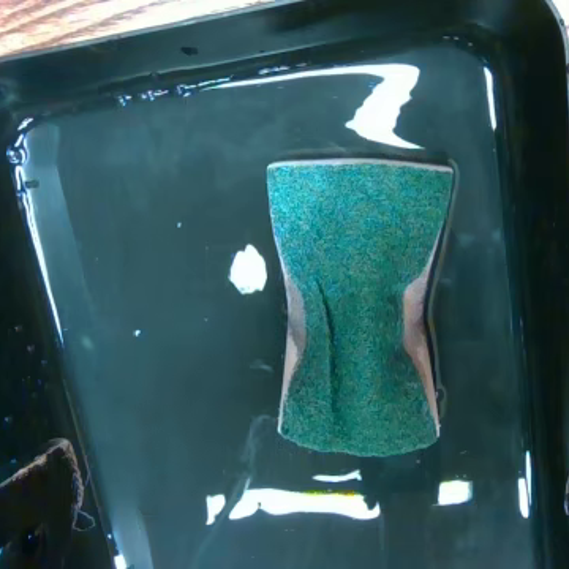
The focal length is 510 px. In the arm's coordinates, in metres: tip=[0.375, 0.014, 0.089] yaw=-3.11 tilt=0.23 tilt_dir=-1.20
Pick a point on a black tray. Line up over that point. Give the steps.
Black tray: at (89, 150)
Going straight down, the gripper lands at: (338, 350)
Error right in the picture ≈ -0.091 m
Error up in the picture ≈ 0.061 m
Picture right, in the arm's axes = (cos(yaw), sin(yaw)) = (cos(-3.11), sin(-3.11)) = (-1.000, -0.032)
Picture up, in the arm's axes = (-sin(yaw), cos(yaw)) = (0.032, -1.000)
Move = error right * picture right + error up * picture up = -0.091 * (-1.000, -0.032) + 0.061 * (0.032, -1.000) = (0.093, -0.058) m
Target = tip + move = (0.375, 0.014) + (0.093, -0.058) = (0.468, -0.044) m
Distance to move = sqrt(0.093^2 + (-0.058)^2) = 0.110 m
Lined up before the move (within 0.02 m)? 0.110 >= 0.02, so no
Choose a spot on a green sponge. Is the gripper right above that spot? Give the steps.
Green sponge: at (359, 211)
Going straight down, the gripper lands at: (338, 350)
Error right in the picture ≈ 0.006 m
Error up in the picture ≈ 0.043 m
Picture right, in the arm's axes = (cos(yaw), sin(yaw)) = (cos(-3.11), sin(-3.11)) = (-1.000, -0.032)
Picture up, in the arm's axes = (-sin(yaw), cos(yaw)) = (0.032, -1.000)
Move = error right * picture right + error up * picture up = 0.006 * (-1.000, -0.032) + 0.043 * (0.032, -1.000) = (-0.005, -0.043) m
Target = tip + move = (0.375, 0.014) + (-0.005, -0.043) = (0.370, -0.029) m
Distance to move = sqrt((-0.005)^2 + (-0.043)^2) = 0.043 m
Lined up (within 0.02 m)? 0.043 >= 0.02, so no
